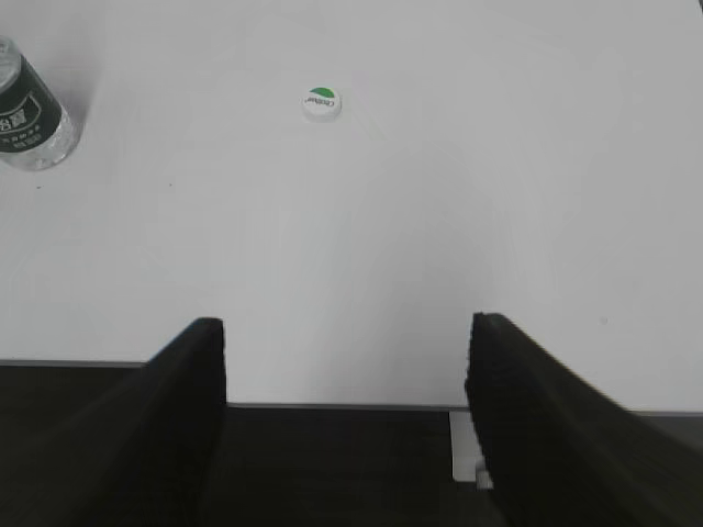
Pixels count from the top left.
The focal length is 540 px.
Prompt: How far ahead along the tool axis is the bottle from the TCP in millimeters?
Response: 287

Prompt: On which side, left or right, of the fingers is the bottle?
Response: left

